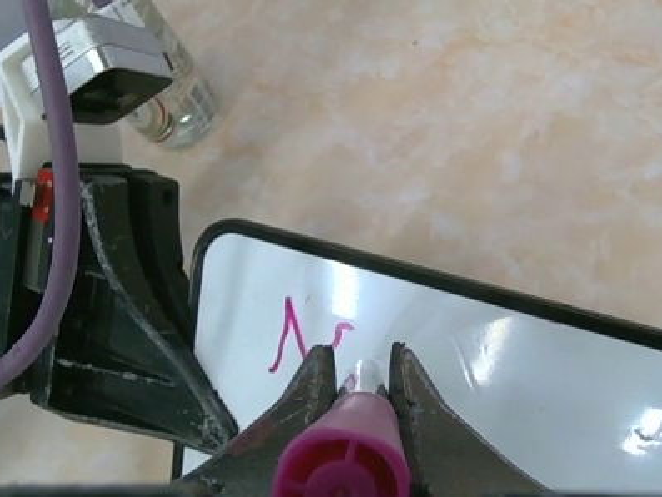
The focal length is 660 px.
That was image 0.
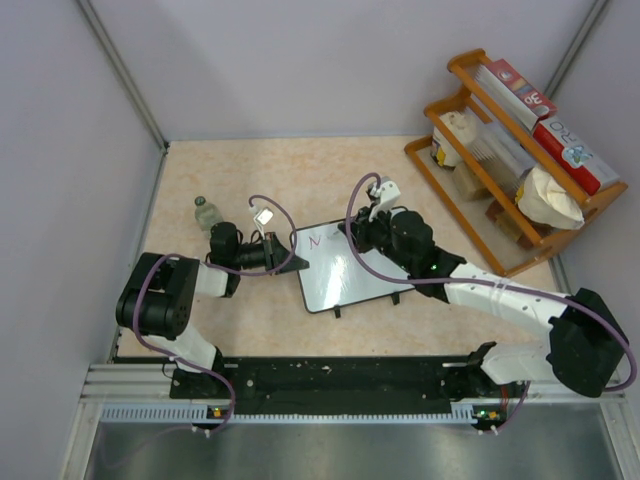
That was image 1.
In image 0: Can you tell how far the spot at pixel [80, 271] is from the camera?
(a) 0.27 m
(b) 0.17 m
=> a
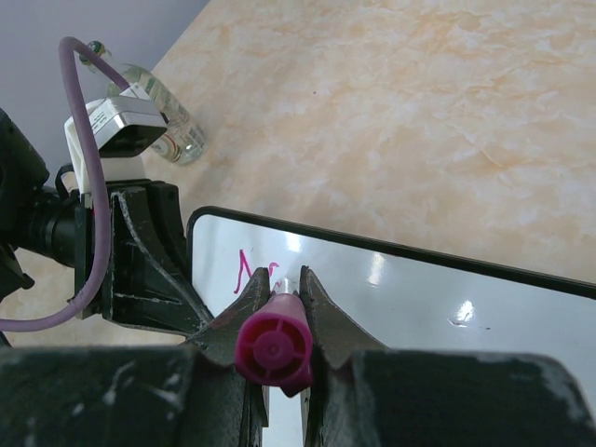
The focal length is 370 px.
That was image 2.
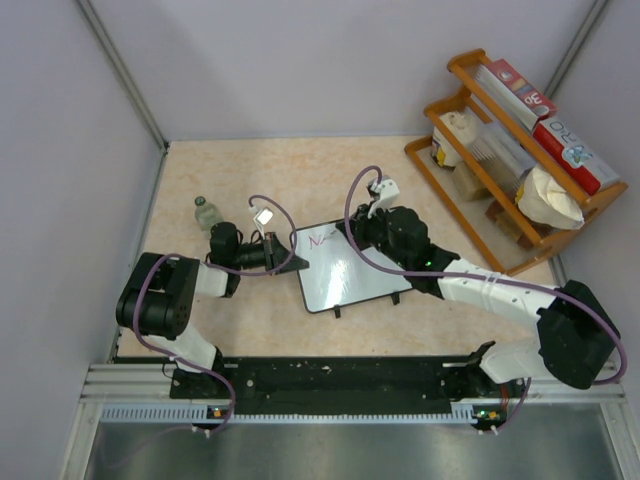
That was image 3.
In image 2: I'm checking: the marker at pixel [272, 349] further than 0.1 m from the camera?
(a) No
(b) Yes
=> a
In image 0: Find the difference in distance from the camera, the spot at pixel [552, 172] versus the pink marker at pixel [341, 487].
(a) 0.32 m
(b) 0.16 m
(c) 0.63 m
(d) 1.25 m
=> a
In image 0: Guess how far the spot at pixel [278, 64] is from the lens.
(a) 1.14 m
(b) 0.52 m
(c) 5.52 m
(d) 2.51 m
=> b
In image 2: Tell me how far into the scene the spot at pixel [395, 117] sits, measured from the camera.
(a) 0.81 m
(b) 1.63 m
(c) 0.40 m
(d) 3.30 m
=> c
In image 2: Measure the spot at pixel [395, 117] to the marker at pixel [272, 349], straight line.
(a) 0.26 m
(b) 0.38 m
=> b
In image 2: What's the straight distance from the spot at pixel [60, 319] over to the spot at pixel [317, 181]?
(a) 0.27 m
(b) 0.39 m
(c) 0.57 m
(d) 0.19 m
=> a
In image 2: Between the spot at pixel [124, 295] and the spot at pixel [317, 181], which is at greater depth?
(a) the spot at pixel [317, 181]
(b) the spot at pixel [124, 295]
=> a
